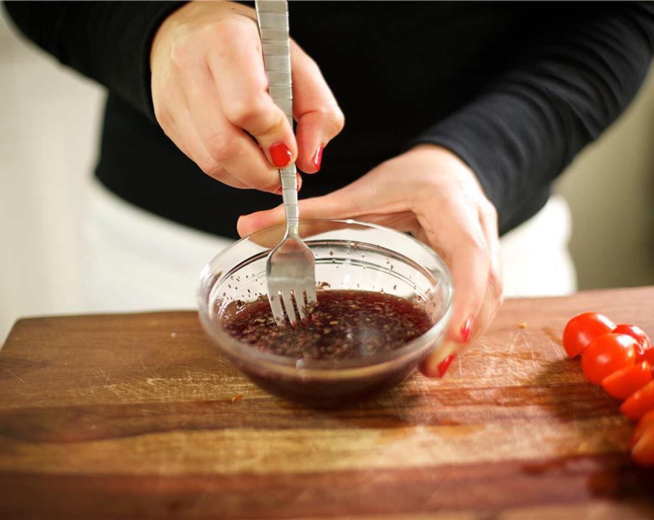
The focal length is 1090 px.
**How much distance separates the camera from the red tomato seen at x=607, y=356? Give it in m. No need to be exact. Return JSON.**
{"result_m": 0.54}

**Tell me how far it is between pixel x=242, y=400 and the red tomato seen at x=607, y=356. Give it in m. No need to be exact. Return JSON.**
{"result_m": 0.18}

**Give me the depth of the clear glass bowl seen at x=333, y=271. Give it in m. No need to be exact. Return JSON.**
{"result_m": 0.59}

